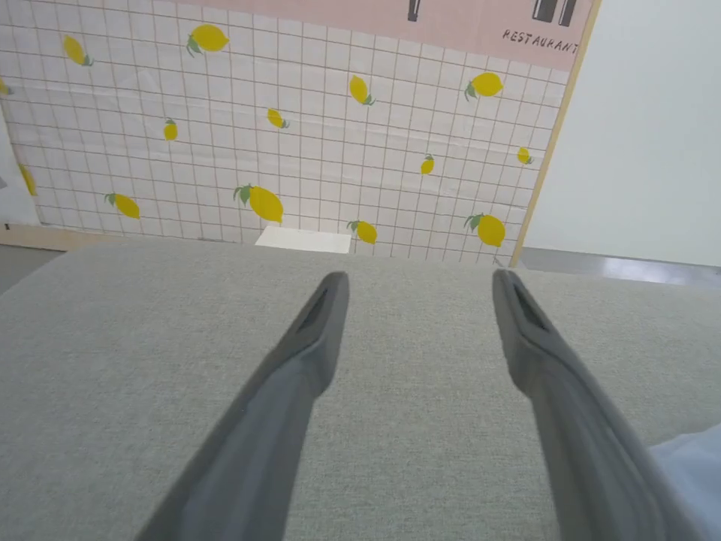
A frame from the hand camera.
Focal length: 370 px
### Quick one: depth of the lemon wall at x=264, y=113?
834 millimeters

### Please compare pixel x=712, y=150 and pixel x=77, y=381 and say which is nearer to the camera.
pixel x=77, y=381

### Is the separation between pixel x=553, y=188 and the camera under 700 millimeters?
no

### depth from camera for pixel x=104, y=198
974 millimeters

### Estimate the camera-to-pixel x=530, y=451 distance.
237 millimeters

